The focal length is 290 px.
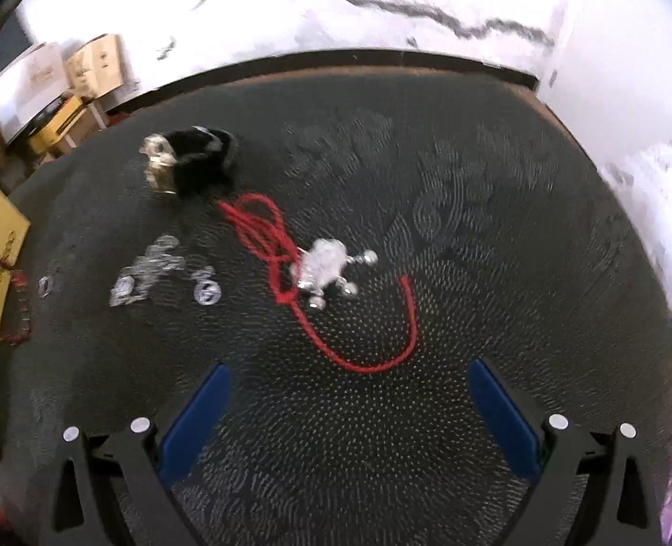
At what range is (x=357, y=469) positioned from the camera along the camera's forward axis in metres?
0.104

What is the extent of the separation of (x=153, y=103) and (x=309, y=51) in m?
0.914

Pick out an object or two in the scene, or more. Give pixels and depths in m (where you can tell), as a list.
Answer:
- bracelet (21,303)
- silver pendant (326,270): 0.143 m
- red cord (337,357)

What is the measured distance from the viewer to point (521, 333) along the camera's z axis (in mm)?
126

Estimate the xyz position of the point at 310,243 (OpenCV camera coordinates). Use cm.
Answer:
(-1.4, -1.6, 15.8)

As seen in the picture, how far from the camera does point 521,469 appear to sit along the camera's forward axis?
0.180 feet

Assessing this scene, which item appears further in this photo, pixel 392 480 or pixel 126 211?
pixel 126 211

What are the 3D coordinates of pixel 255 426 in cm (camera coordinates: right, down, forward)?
(-3.8, 7.0, 11.5)

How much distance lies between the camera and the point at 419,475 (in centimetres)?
10.0

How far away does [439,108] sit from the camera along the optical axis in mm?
223

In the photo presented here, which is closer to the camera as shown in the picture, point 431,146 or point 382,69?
point 431,146

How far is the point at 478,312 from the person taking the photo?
134 millimetres

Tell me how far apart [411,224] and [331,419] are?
11.2 cm

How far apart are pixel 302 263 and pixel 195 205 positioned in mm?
96

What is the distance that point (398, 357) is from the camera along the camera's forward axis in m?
0.126

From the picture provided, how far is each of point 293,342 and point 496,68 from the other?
1.715m

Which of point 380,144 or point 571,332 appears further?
point 380,144

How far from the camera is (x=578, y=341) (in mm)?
120
